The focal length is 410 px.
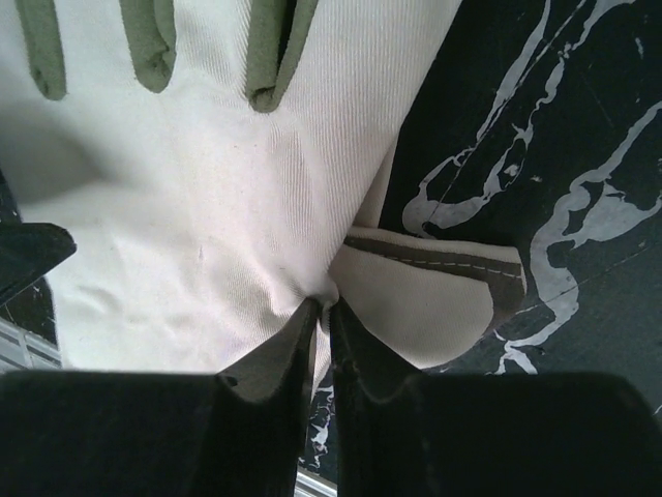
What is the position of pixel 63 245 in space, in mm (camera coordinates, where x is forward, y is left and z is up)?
(127, 85, 2)

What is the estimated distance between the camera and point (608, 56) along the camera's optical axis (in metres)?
0.095

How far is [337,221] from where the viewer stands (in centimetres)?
11.7

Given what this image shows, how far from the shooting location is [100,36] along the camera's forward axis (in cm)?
11.3

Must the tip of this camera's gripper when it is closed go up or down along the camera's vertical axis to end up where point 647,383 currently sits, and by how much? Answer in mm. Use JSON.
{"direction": "down", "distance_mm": 25}

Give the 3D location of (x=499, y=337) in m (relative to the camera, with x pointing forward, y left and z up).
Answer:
(0.145, -0.060, -0.030)

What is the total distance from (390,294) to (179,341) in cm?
10.2

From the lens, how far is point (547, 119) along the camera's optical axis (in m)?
0.106

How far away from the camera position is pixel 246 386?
7.0 cm

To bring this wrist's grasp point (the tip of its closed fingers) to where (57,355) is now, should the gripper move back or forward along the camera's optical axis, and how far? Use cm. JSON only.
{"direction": "forward", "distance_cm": 10.8}

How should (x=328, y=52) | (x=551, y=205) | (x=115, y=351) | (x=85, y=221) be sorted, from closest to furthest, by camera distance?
(x=328, y=52) < (x=551, y=205) < (x=85, y=221) < (x=115, y=351)

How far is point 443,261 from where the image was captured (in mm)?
130

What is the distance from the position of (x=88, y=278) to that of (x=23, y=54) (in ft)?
0.294

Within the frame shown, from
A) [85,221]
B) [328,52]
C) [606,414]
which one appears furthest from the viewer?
[85,221]

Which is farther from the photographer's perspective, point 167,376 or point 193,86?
point 193,86

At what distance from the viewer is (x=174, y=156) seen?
0.425 ft

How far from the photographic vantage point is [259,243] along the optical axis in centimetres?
13.6

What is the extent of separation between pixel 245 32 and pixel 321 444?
0.196 m

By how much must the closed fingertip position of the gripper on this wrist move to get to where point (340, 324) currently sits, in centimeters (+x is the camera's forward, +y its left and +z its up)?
(-3.7, -0.5, 0.0)

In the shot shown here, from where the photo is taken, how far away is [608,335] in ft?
0.433

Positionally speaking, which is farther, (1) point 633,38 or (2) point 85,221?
(2) point 85,221

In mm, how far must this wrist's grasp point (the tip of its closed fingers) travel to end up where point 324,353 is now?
17

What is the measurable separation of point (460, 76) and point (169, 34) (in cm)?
7.7

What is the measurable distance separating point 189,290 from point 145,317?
0.033 meters

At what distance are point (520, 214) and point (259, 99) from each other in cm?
8.2

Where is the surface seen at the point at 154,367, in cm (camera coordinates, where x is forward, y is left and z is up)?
(19.5, 8.5, -5.5)

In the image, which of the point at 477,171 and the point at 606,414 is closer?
the point at 606,414
